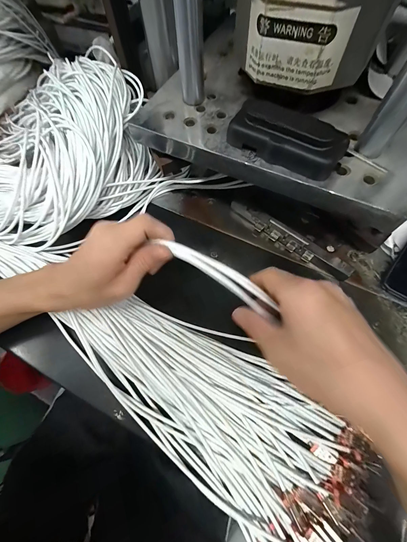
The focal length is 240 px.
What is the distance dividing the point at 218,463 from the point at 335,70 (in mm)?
361

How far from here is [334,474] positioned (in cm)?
21.3

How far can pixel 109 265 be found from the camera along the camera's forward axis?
20.7 cm

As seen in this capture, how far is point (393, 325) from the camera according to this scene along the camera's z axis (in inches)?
11.19

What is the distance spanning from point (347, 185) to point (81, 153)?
28.0cm

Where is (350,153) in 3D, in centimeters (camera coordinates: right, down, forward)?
(14.0, -11.2, 23.2)

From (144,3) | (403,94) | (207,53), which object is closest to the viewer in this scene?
(403,94)

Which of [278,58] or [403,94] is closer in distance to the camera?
[403,94]

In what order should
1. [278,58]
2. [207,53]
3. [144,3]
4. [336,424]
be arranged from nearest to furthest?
[278,58]
[336,424]
[144,3]
[207,53]

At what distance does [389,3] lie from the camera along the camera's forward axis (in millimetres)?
174

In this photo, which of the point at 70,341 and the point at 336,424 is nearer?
the point at 336,424

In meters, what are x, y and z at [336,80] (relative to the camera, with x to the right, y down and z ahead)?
(0.116, -0.166, 0.212)

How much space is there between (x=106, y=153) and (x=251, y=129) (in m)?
0.178

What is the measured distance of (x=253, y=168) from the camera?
0.233m

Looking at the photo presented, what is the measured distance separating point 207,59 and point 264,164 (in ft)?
0.602

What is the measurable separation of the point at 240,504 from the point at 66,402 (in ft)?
1.076

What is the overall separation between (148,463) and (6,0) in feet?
2.856

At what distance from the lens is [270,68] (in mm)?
214

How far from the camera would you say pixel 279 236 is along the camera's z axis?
0.326 metres

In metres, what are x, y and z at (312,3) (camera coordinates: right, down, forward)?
(0.076, -0.187, 0.170)

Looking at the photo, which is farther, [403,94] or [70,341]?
[70,341]

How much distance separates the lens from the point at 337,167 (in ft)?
0.739

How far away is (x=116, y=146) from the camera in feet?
1.014
